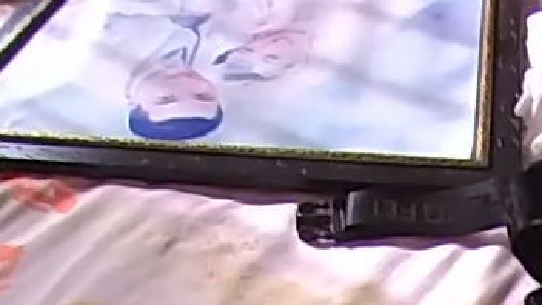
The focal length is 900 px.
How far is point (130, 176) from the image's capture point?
2.613 feet

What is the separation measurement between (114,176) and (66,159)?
0.052 meters

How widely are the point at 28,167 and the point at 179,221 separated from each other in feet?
0.555

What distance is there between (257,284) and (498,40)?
42.7 centimetres

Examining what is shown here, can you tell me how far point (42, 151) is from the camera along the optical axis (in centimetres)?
82.8

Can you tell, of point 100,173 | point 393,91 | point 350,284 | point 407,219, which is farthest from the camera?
point 393,91

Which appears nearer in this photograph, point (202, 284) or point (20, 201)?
point (202, 284)

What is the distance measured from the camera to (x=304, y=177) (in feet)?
2.534

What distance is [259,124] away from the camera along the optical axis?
85.7 centimetres

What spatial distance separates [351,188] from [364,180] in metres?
0.012

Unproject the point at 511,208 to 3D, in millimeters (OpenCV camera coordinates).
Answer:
(173, 40, 644)

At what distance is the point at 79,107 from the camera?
893 mm

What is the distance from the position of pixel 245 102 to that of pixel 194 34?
0.494ft

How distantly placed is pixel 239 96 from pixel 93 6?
264 millimetres

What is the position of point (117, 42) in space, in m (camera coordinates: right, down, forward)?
(-0.171, -0.123, 1.021)

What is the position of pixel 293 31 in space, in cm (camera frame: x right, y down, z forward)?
(2.5, -13.4, 101.4)

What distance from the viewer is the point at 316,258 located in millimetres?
700

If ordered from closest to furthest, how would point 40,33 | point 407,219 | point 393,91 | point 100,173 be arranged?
point 407,219, point 100,173, point 393,91, point 40,33

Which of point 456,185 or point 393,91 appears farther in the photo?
point 393,91

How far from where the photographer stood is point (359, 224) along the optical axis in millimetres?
724

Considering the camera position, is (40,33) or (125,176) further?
(40,33)

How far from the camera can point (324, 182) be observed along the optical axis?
76.7 cm

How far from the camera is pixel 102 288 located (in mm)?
671
